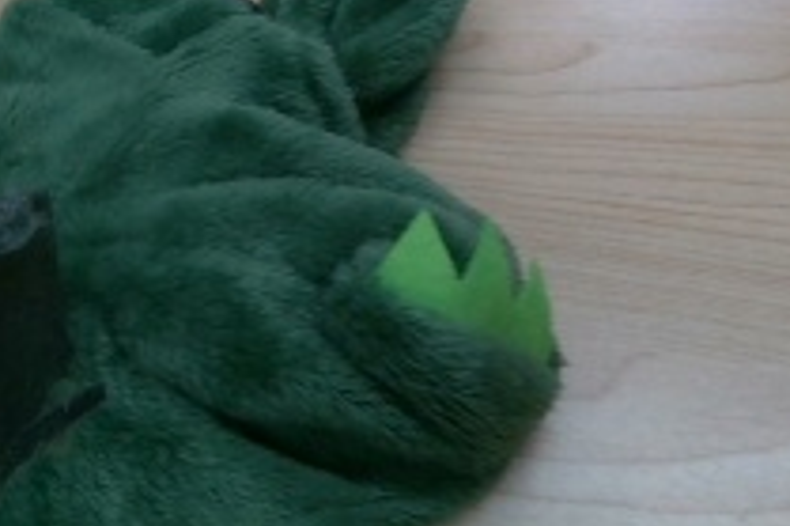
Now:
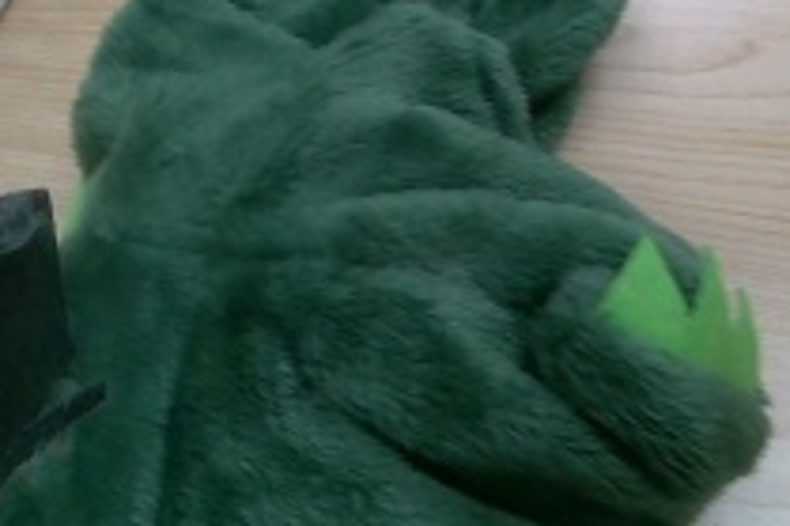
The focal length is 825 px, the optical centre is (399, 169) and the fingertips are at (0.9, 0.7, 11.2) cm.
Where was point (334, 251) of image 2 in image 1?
[155, 235]
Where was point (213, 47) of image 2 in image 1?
[67, 59]
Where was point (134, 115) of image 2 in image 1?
out of view
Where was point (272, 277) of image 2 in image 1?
[100, 260]
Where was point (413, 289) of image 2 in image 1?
[222, 265]
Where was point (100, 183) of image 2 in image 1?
out of view
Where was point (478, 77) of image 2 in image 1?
[304, 78]
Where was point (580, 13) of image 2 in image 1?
[416, 19]
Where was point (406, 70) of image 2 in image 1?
[237, 73]
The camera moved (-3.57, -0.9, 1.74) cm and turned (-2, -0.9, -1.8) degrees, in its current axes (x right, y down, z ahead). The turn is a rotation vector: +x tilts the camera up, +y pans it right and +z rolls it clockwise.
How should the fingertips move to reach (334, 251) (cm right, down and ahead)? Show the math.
Match in image 1: (155, 235)
Lens distortion: small
Corrected for the turn = (155, 235) rotated by (2, 0.9, 1.8) degrees = (168, 198)
Parallax in x = 168 − 334 = -166 px
Pixels from centre = 168 − 399 = -231 px
Depth = (focal length × move right − pixels from centre × move ahead) / parallax = (825 × (-3.57) − (-231) × 1.74) / (-166) = (-2945.25 − (-401.94)) / (-166) = -2543.31 / (-166) = 15.3 cm
Right of the camera = (x − centre x) × depth / focal length = (334 − 399) × 15.3 / 825 = -1.2 cm
Down from the camera = (y − centre y) × depth / focal length = (251 − 169) × 15.3 / 825 = 1.5 cm
From the fingertips = (right, down, depth) − fingertips = (-1.2, 1.5, 15.3) − (0.9, 0.7, 11.2) = (-2.1, 0.8, 4.1) cm
Between the fingers? no
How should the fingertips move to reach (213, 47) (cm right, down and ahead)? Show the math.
Match in image 1: (67, 59)
Lens distortion: small
Corrected for the turn = (67, 59) rotated by (2, 0.9, 1.8) degrees = (84, 20)
Parallax in x = 84 − 213 = -129 px
Pixels from centre = 84 − 399 = -315 px
Depth = (focal length × move right − pixels from centre × move ahead) / parallax = (825 × (-3.57) − (-315) × 1.74) / (-129) = (-2945.25 − (-548.1)) / (-129) = -2397.15 / (-129) = 18.6 cm
Right of the camera = (x − centre x) × depth / focal length = (213 − 399) × 18.6 / 825 = -4.2 cm
Down from the camera = (y − centre y) × depth / focal length = (47 − 169) × 18.6 / 825 = -2.8 cm
From the fingertips = (right, down, depth) − fingertips = (-4.2, -2.8, 18.6) − (0.9, 0.7, 11.2) = (-5.1, -3.5, 7.4) cm
Between the fingers? no
